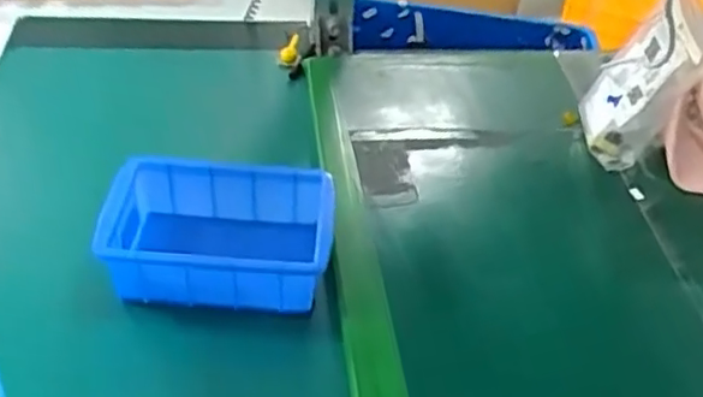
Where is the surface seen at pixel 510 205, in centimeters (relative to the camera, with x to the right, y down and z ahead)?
(13.3, 0.6, 60.7)

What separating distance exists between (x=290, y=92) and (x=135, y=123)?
0.193 meters

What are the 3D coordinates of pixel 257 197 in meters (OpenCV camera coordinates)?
(-0.067, 0.000, 0.520)

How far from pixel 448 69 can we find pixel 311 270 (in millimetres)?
317

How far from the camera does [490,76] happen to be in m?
0.712

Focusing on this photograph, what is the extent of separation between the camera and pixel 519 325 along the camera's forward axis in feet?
1.801

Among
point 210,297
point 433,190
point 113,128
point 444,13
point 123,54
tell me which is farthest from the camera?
point 444,13

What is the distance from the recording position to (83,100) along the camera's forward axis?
74.2cm

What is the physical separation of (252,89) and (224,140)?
0.081m

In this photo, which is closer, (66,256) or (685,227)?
(685,227)

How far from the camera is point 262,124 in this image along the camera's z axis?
72.7 centimetres

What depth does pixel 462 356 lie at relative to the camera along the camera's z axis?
519 mm

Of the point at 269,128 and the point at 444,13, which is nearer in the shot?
the point at 269,128

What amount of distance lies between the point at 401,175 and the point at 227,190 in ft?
0.449

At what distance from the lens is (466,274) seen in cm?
55.9

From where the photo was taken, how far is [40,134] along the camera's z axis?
30.77 inches

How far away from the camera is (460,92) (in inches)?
28.14

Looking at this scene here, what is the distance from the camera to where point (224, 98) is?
28.27 inches

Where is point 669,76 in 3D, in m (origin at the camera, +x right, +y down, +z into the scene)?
(0.239, -0.092, 0.543)

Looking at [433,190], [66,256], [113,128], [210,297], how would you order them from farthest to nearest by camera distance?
1. [66,256]
2. [113,128]
3. [433,190]
4. [210,297]

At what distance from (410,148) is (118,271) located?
0.849 ft

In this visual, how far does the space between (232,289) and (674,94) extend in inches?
14.16

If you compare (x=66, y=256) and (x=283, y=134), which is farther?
(x=66, y=256)
